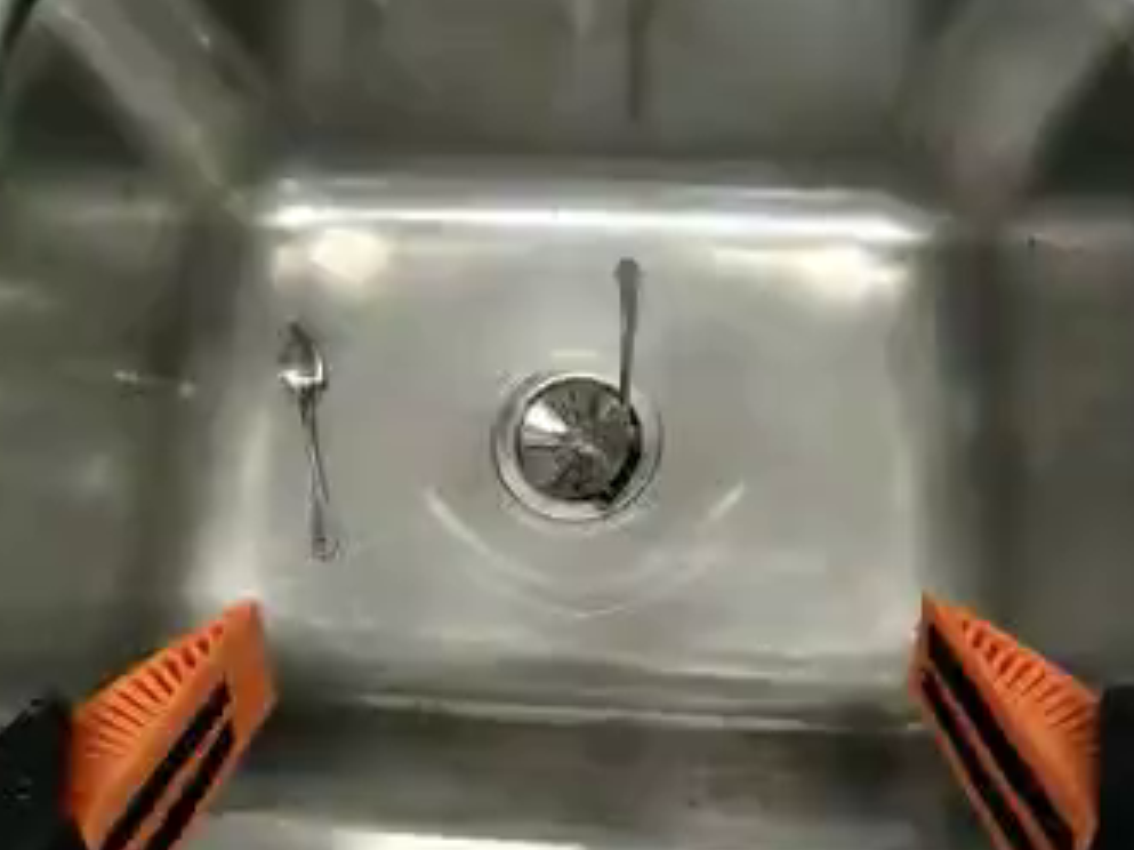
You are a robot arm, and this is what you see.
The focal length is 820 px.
[INFO] the drain width across: 4.2 in.
[INFO] camera-to-drain distance: 21.6 in.
